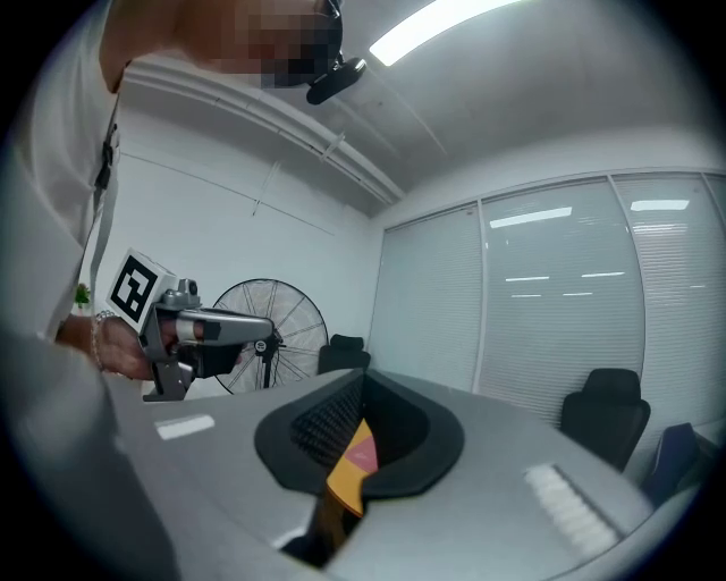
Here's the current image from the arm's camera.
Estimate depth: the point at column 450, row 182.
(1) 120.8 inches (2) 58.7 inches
(2) 58.7 inches
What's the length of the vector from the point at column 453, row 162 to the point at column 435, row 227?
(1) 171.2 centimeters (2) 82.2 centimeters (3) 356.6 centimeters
(2) 82.2 centimeters
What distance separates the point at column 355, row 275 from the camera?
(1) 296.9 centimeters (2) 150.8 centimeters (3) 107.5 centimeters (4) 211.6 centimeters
(4) 211.6 centimeters
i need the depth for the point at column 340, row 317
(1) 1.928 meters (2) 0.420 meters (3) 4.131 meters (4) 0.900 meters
(1) 1.928 meters
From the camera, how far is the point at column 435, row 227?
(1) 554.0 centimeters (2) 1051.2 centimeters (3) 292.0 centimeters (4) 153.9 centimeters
(4) 153.9 centimeters
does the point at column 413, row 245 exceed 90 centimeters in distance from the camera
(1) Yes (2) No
(1) Yes
